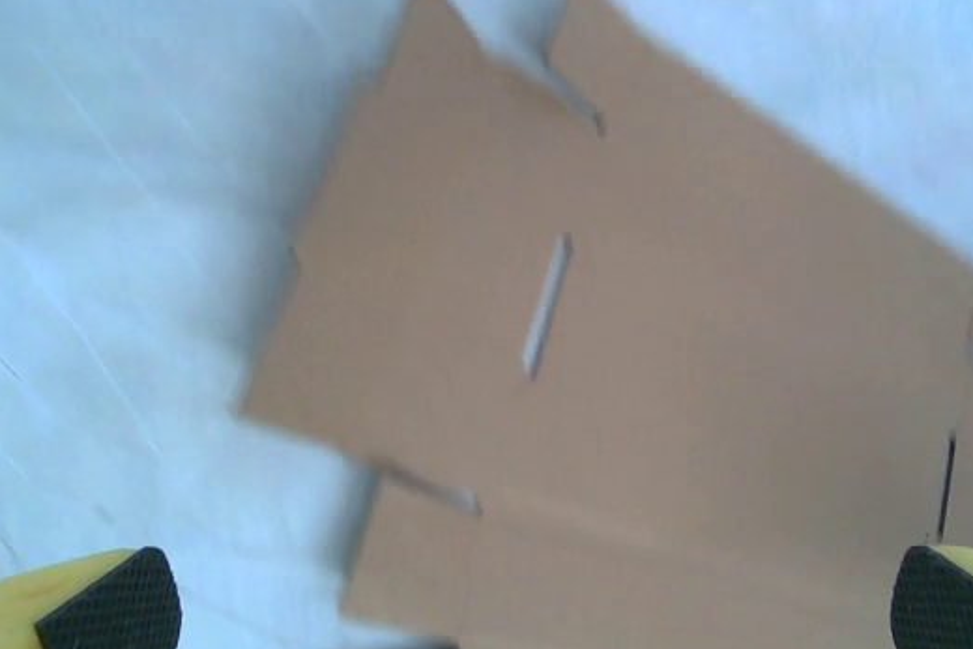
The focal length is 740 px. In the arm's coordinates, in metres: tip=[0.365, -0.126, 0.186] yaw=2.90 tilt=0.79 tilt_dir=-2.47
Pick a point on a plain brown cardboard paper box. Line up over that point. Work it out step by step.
Plain brown cardboard paper box: pixel (730, 427)
Where the gripper would land: (258, 486)
Offset right in the picture: about 0.203 m
Offset up in the picture: about 0.016 m
Picture right, in the arm's axes = (cos(yaw), sin(yaw)) = (cos(2.90), sin(2.90)) = (-0.971, 0.239)
Picture up, in the arm's axes = (-sin(yaw), cos(yaw)) = (-0.239, -0.971)
Move = offset right * picture right + offset up * picture up = 0.203 * (-0.971, 0.239) + 0.016 * (-0.239, -0.971) = (-0.201, 0.033) m
New position = tip + move = (0.365, -0.126) + (-0.201, 0.033) = (0.164, -0.093) m
Length of the move = sqrt((-0.201)^2 + 0.033^2) = 0.204 m
Lined up already (within 0.02 m)? 0.204 >= 0.02, so no
